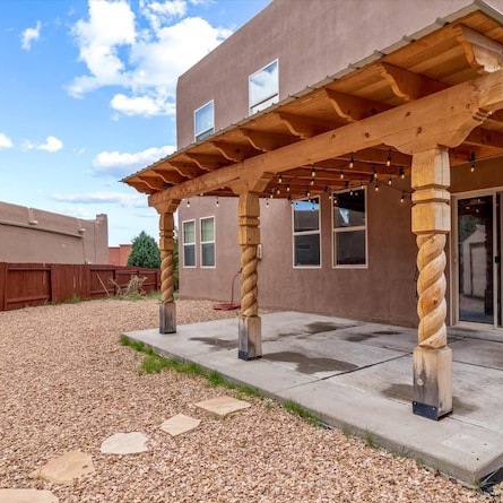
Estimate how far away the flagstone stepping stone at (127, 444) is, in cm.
302.2
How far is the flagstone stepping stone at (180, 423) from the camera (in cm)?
333.2
